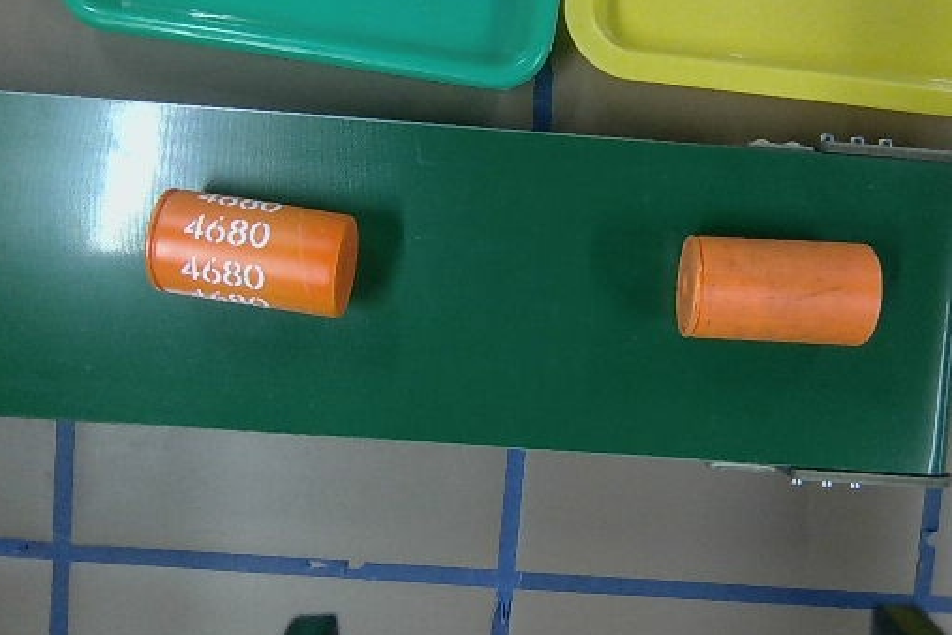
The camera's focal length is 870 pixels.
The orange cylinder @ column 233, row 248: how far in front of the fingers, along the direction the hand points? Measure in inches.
Estimated 8.9 in.
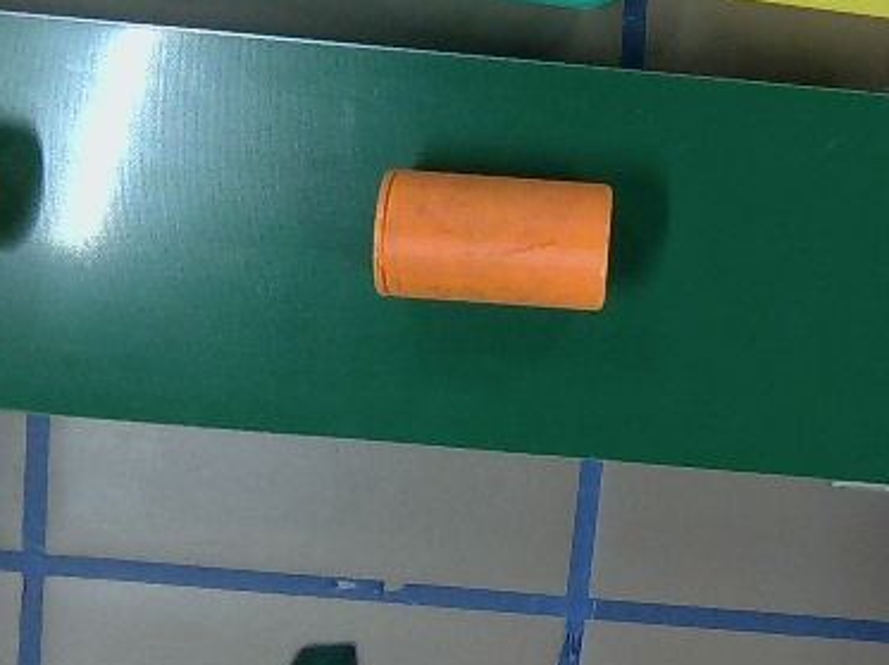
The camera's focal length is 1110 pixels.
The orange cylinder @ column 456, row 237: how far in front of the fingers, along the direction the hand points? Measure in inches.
Estimated 9.2 in.
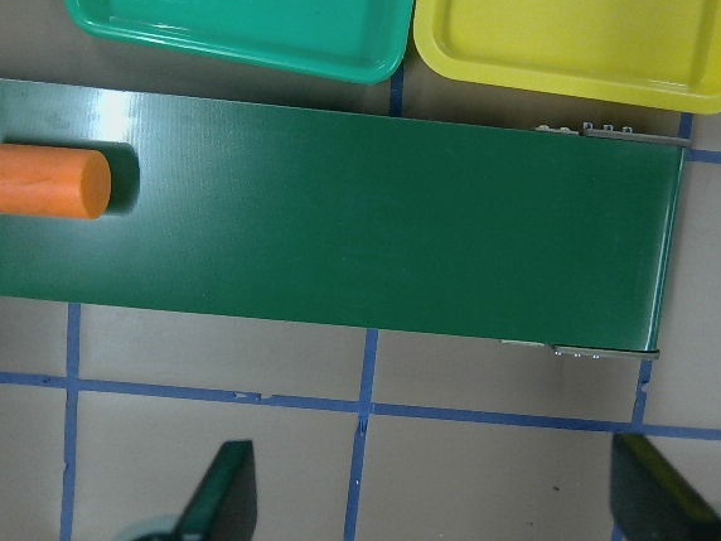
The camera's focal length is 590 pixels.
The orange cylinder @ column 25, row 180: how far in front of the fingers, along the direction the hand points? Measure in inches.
Estimated 8.7 in.
